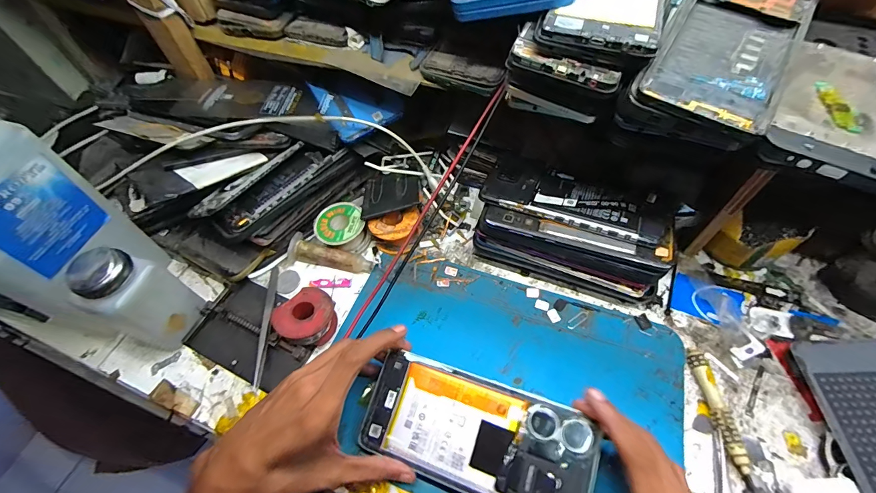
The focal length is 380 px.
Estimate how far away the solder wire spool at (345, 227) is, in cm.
40.3
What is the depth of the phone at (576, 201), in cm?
33.8
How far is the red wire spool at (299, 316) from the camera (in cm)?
34.7
